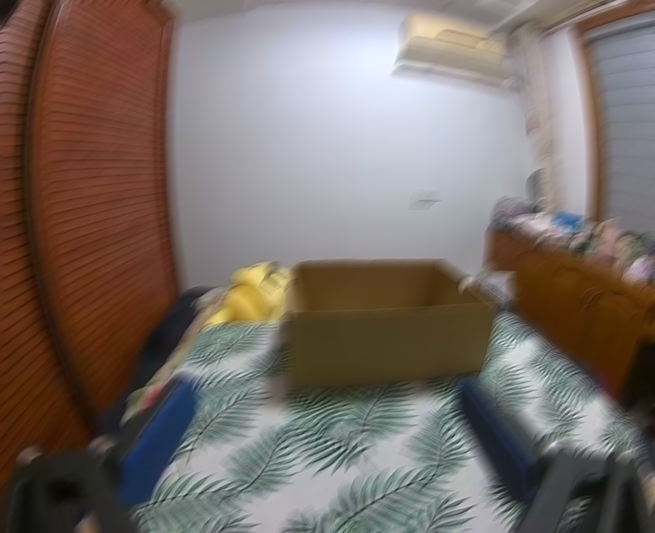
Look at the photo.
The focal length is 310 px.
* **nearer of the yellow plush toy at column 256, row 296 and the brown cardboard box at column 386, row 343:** brown cardboard box
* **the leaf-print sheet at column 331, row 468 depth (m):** 0.28
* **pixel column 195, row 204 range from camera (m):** 2.13
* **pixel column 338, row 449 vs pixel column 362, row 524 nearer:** pixel column 362, row 524
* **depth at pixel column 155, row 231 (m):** 1.07
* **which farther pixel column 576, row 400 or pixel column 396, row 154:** pixel column 396, row 154
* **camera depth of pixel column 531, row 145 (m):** 2.09
